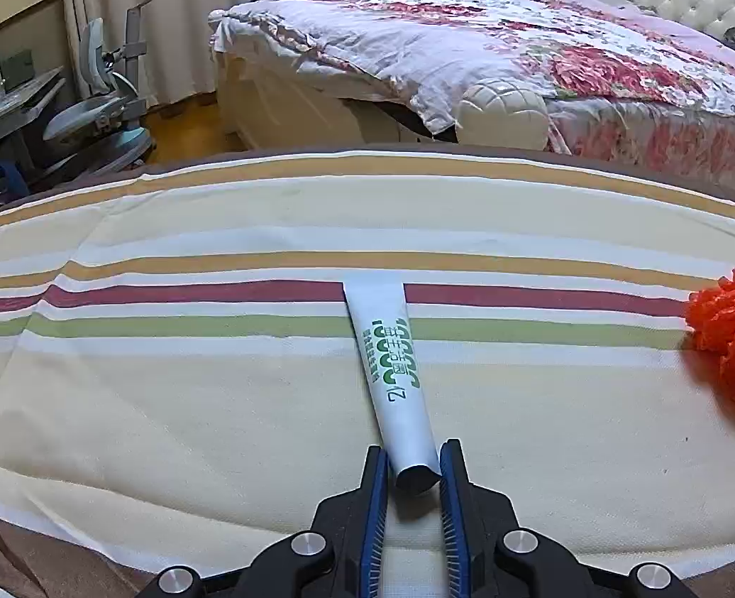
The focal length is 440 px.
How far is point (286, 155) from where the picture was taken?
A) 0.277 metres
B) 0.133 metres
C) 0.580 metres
A) 0.277 metres
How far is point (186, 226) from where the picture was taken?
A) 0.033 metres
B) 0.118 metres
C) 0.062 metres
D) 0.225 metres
D) 0.225 metres
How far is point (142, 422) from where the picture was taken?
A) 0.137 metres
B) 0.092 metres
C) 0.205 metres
A) 0.137 metres
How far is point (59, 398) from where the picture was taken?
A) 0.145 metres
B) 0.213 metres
A) 0.145 metres
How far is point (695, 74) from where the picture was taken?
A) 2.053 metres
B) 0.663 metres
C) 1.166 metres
B) 0.663 metres
